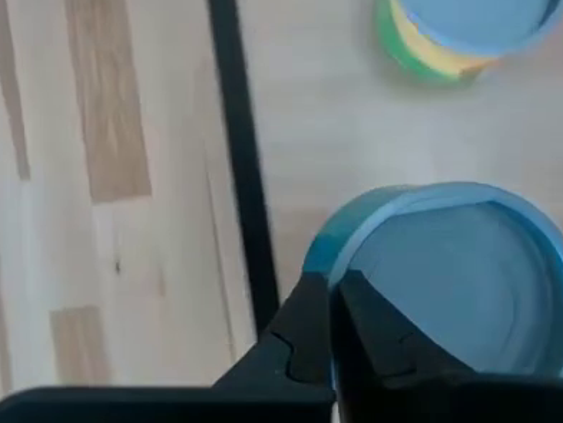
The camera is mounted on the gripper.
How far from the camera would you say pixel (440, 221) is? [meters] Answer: 0.123 m
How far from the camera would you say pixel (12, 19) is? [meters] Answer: 0.351 m
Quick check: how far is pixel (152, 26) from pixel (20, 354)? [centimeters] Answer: 26.6 cm
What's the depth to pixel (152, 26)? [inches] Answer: 13.8 in
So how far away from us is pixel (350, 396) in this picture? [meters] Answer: 0.077 m
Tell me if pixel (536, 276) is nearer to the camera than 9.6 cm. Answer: No
